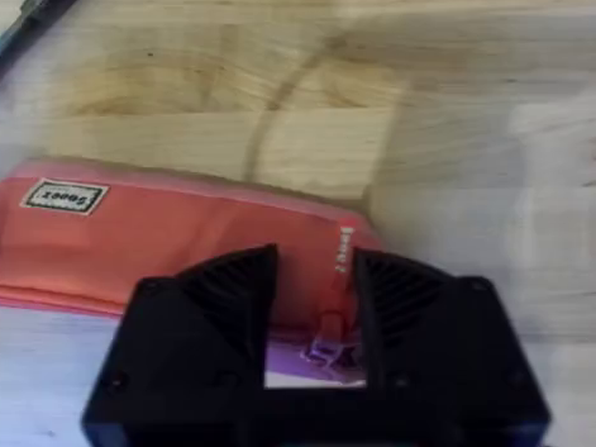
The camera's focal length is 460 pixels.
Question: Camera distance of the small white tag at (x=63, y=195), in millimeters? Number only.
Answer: 234

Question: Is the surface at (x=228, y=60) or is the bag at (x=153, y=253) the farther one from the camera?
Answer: surface at (x=228, y=60)

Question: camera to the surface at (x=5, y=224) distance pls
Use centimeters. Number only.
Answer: 22.2

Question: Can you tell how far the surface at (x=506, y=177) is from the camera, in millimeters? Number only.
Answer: 249

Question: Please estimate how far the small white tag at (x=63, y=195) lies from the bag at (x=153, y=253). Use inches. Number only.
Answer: 2.5

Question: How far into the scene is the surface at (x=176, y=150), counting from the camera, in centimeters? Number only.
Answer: 26.7

